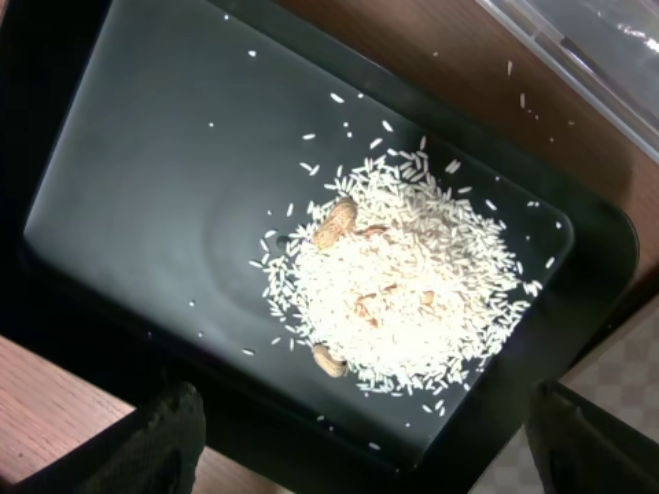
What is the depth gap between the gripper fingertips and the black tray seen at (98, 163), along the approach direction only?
about 5.9 inches

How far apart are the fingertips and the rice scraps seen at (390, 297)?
about 4.9 inches

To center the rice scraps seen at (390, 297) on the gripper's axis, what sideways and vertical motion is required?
0.6 inches right, 1.8 inches down

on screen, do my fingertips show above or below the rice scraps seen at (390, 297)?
below

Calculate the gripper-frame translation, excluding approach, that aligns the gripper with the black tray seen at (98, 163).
5.2 inches left, 0.5 inches up

